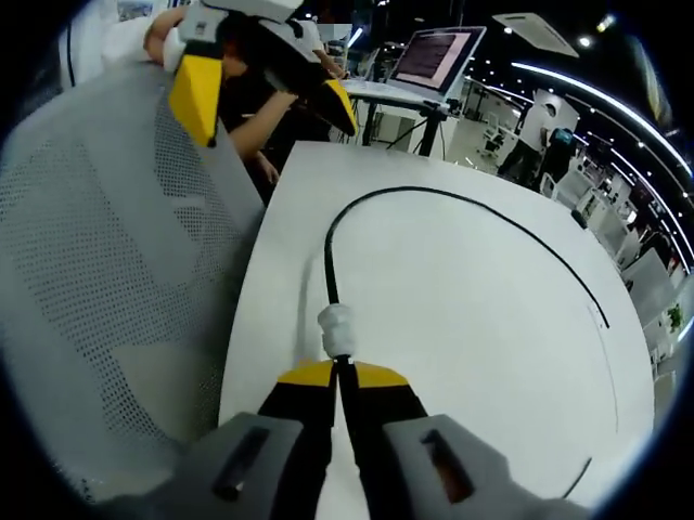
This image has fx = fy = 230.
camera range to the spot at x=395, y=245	27 centimetres
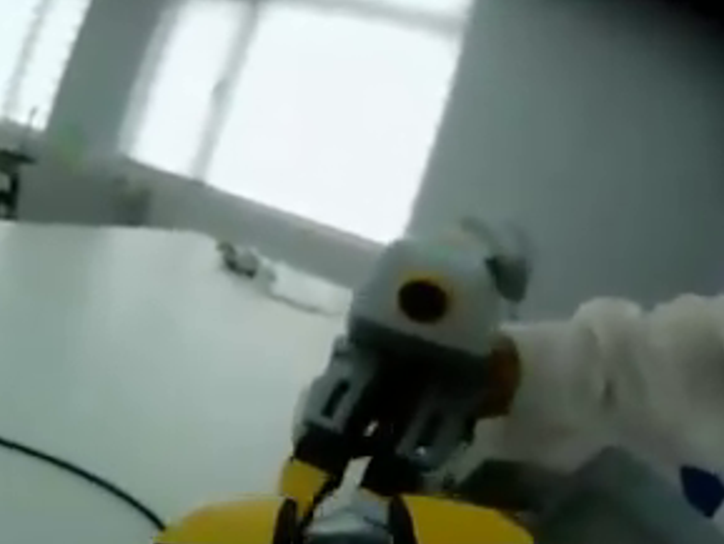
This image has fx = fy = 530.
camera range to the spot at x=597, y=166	221 centimetres
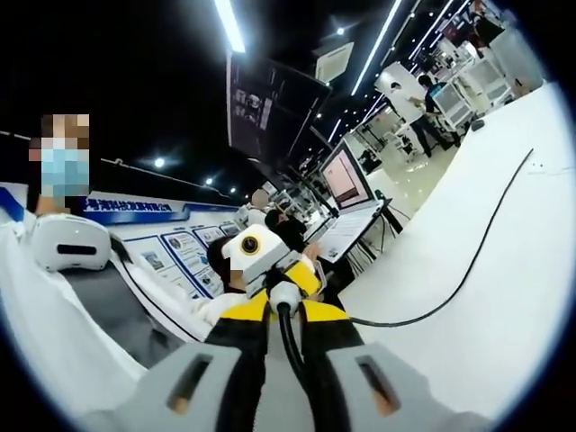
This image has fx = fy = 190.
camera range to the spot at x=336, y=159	69 centimetres
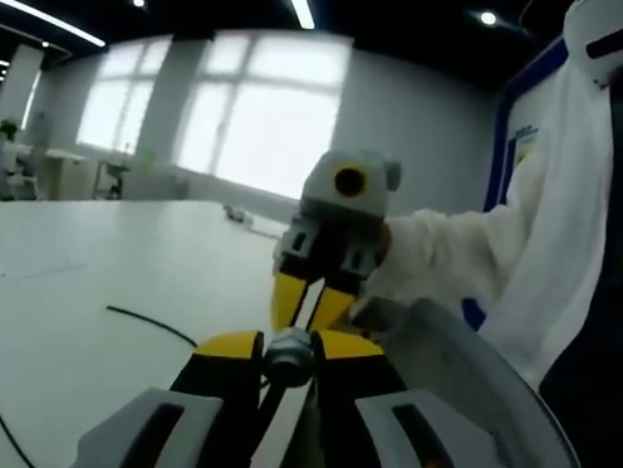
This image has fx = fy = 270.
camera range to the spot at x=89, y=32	189 centimetres
